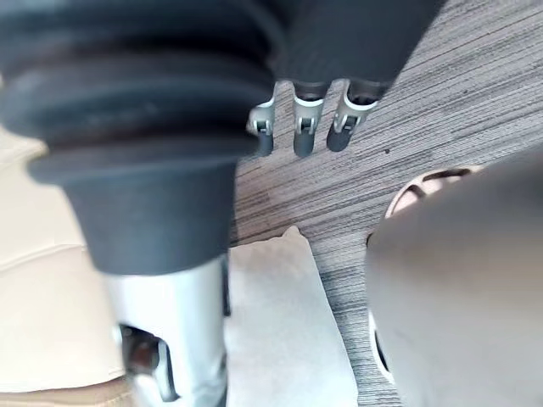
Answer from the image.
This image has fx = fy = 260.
### How far from the camera would you say pixel x=287, y=183 is, in mm? Number only.
652

### Compute the depth of pixel x=386, y=83 in camera coordinates. (in mm) Number only.
84

### distance from camera to pixel x=12, y=242, in mm? Number only.
426

### Which is at a greater distance from the camera, pixel x=236, y=215 or pixel x=523, y=361?
pixel x=236, y=215

### Depth reading at pixel x=529, y=80, in mm? Number only.
482

### Is the separation between pixel x=13, y=245 and the camera under 200 mm?
No

### Could you tell me how far apart pixel x=529, y=80 and pixel x=287, y=183 really are, in mm? Number only.
525

